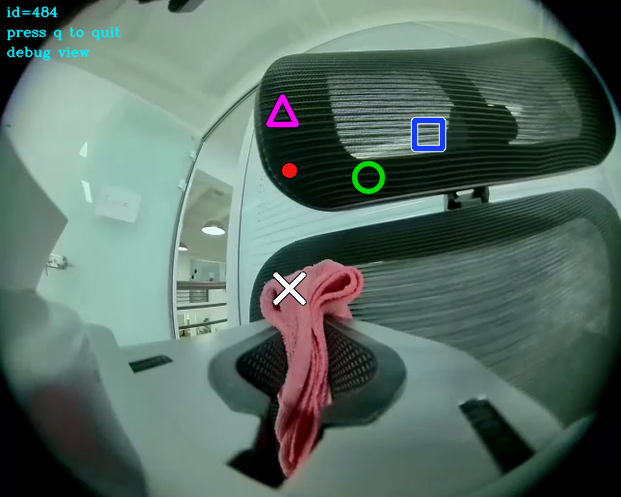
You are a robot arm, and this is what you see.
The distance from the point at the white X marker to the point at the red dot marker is 6.8cm.
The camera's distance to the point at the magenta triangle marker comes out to 6.7cm.
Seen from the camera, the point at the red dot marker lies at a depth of 8.2cm.
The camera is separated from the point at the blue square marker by 7.3cm.
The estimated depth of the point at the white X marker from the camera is 7.6cm.
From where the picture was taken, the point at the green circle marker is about 8.7cm away.
